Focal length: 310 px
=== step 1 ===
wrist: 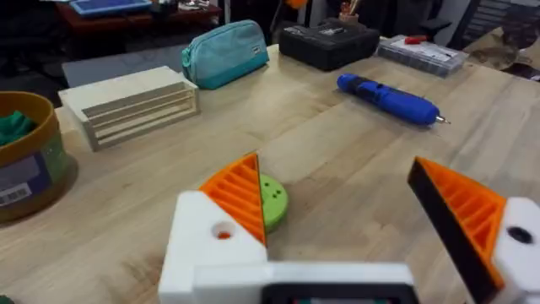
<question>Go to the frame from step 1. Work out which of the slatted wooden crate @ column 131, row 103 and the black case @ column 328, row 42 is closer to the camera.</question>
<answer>The slatted wooden crate is closest.</answer>
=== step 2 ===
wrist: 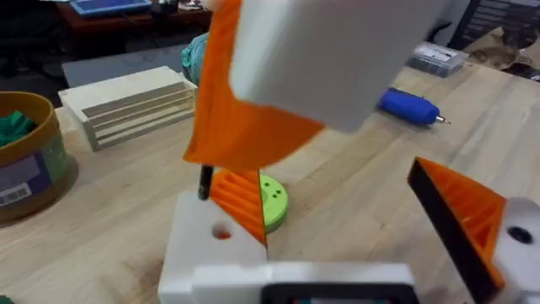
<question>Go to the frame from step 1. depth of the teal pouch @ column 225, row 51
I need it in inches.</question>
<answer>Estimated at 24.9 inches.</answer>
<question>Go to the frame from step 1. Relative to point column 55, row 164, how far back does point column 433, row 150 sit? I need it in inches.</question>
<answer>By about 6.1 inches.</answer>
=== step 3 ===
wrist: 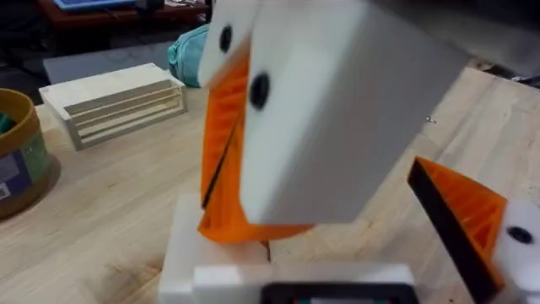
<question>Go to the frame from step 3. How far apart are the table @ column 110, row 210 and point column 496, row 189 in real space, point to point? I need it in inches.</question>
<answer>I get 20.6 inches.</answer>
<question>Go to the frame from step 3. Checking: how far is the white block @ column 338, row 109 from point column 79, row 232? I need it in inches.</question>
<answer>Roughly 13.5 inches in a straight line.</answer>
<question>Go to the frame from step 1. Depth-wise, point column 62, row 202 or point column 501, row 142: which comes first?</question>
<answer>That would be point column 62, row 202.</answer>
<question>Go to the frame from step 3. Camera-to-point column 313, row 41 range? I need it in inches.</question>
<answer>Roughly 3.4 inches from the viewpoint.</answer>
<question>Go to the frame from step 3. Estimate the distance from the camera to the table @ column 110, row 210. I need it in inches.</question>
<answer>Somewhere near 14.0 inches.</answer>
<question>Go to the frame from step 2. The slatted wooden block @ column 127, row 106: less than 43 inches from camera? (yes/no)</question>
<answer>Yes</answer>
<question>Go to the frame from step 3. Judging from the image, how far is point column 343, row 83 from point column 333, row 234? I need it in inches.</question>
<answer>11.8 inches</answer>
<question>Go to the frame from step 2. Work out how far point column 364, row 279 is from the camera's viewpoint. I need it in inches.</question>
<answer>Somewhere near 3.2 inches.</answer>
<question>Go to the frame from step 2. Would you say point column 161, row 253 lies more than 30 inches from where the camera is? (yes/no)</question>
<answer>No</answer>
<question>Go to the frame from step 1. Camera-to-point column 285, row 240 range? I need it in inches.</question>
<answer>Point column 285, row 240 sits about 13.6 inches away.</answer>
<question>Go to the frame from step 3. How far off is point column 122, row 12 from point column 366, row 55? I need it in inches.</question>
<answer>My estimate is 59.1 inches.</answer>
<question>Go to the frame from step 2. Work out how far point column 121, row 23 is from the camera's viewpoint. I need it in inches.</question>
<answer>Point column 121, row 23 sits about 50.4 inches away.</answer>
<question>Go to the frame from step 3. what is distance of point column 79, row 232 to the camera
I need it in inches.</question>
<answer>13.0 inches from the camera.</answer>
